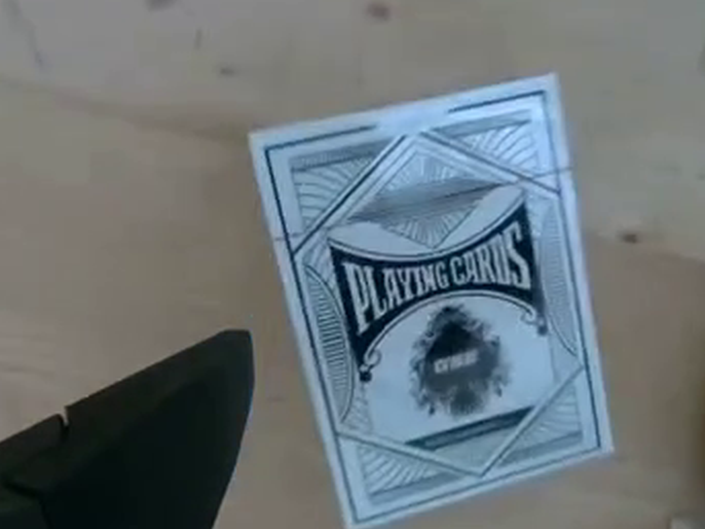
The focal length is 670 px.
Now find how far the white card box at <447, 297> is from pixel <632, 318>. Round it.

6 cm

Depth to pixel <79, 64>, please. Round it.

15 cm

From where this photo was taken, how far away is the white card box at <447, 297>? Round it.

14 cm

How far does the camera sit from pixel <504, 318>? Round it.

15 cm

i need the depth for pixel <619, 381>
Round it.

17 cm

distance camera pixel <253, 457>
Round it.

17 cm

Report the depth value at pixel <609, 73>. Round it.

16 cm

